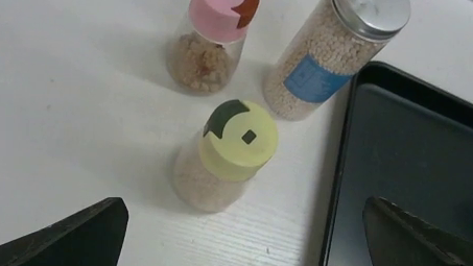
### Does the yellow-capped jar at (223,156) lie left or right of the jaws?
left

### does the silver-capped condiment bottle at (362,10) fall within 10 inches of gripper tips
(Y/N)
Y.

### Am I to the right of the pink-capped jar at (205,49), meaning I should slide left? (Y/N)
Y.

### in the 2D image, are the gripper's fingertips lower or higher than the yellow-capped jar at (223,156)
Lower.

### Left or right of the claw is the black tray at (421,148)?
right

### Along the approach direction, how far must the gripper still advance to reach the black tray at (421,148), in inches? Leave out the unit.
8.4

